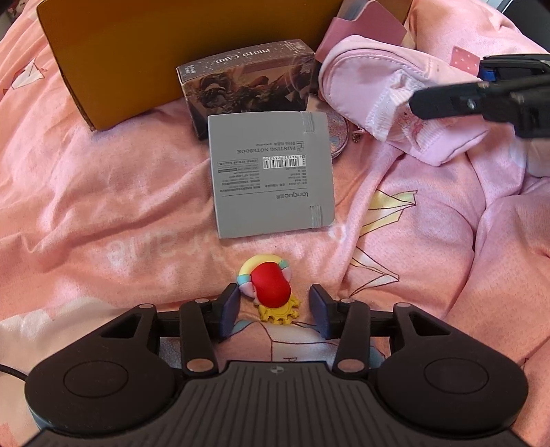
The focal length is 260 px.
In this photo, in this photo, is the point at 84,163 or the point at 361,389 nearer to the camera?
the point at 361,389

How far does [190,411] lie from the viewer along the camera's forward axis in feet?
0.138

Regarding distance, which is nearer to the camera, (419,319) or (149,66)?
(419,319)

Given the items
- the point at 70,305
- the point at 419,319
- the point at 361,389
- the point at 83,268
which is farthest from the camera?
the point at 83,268

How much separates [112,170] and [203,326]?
127 millimetres

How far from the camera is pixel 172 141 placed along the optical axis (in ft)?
0.530

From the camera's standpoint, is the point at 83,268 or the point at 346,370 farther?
the point at 83,268

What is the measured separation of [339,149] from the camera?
0.619 feet

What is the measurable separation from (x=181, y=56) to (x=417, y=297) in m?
0.218

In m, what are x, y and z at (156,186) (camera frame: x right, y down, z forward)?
(-0.079, -0.028, 0.156)

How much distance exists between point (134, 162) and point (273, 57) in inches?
4.49

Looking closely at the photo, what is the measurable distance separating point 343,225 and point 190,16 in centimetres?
17.8

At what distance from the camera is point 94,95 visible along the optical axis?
121mm

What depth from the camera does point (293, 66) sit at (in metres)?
0.145

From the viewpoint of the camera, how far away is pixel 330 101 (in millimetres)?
162

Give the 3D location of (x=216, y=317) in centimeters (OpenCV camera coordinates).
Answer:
(-2.5, 3.7, 10.3)

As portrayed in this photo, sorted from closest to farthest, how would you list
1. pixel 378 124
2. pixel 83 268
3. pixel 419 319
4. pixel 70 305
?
pixel 419 319 → pixel 70 305 → pixel 83 268 → pixel 378 124

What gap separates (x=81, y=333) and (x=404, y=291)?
190mm

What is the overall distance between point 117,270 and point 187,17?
16.1cm

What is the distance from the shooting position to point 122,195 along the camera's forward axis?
0.483ft

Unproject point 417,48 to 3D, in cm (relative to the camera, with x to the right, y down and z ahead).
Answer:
(16.0, -20.4, 20.2)

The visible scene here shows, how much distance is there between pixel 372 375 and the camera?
2.17 inches

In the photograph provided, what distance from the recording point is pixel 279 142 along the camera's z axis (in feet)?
0.532
